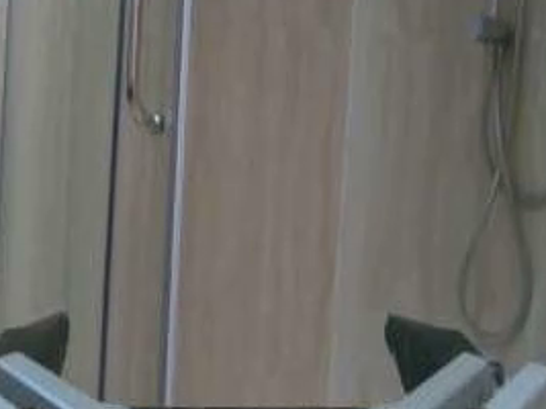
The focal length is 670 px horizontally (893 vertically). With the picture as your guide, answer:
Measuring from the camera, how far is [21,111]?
3.298ft

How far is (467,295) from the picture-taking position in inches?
51.73

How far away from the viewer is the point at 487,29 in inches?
48.52

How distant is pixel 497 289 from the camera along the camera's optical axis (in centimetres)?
127.0

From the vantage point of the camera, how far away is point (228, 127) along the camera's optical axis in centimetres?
132.3

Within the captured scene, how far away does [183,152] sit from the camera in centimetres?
70.2

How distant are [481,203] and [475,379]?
118.4cm

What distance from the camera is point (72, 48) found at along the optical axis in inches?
42.19

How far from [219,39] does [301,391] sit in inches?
24.71

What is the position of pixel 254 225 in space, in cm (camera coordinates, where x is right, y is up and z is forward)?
(-4.7, -3.0, 139.4)

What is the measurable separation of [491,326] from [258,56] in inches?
22.91

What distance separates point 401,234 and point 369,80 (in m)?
0.268

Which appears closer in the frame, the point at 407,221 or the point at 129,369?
the point at 129,369

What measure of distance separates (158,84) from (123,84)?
0.143 feet

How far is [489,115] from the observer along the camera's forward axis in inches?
50.75

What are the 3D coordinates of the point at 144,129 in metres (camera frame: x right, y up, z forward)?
(-0.143, 0.062, 0.705)

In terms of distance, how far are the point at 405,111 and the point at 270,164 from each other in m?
0.296

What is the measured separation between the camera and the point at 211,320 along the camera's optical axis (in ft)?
4.405

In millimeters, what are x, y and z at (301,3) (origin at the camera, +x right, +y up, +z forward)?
(55, 328, 1420)
